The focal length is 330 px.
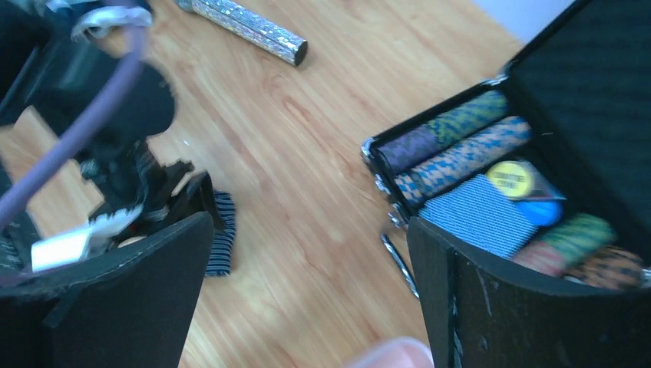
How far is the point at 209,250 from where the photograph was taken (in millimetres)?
146

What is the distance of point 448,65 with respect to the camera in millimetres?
489

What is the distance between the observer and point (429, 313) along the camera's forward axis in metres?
0.117

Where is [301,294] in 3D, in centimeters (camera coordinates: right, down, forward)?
(-2.5, 13.4, 39.1)

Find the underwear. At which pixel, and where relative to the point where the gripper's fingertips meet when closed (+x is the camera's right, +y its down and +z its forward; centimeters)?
[221,246], offset (-11.4, 5.9, 24.1)

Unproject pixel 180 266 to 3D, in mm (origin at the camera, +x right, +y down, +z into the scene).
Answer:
(-50, 30, 116)

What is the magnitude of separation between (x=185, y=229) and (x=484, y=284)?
0.101 metres

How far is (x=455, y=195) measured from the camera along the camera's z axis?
1.303 feet

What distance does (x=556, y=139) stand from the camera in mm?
410

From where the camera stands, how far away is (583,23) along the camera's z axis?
0.360 m

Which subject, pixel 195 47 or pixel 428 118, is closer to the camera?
pixel 428 118

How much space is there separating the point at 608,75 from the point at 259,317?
0.475 m

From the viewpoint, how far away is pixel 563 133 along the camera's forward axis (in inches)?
15.97

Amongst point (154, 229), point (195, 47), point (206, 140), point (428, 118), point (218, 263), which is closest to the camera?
point (154, 229)

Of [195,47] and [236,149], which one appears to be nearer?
[236,149]

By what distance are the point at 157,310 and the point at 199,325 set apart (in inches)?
12.67

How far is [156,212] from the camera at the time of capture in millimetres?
286

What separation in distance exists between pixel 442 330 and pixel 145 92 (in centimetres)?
22.6
